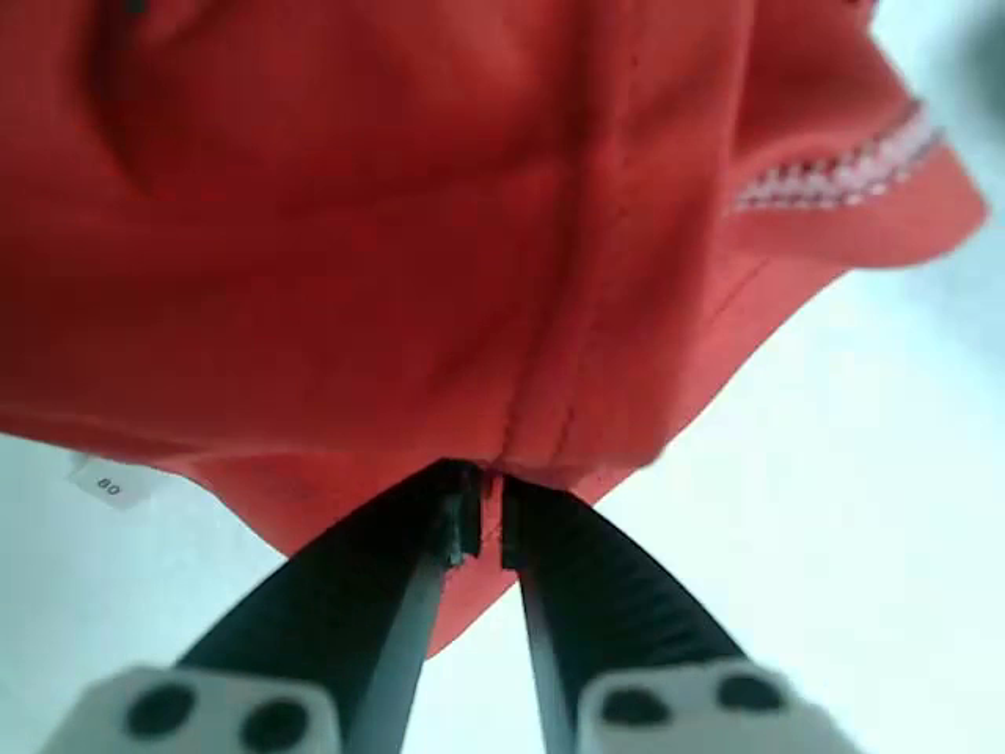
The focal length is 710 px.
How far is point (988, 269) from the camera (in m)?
0.148
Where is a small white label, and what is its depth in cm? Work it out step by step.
Pixel: (115, 486)
Edges: (70, 472), (149, 492)
Size in pixels = sqrt((149 - 70)^2 + (492 - 472)^2) = 81 px
Actual size: about 1.7 cm
Distance from the camera = focal length * actual size / size in pixels = 710 * 1.7 / 81 = 14.9 cm
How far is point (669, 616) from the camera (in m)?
0.092
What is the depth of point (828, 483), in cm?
16.0
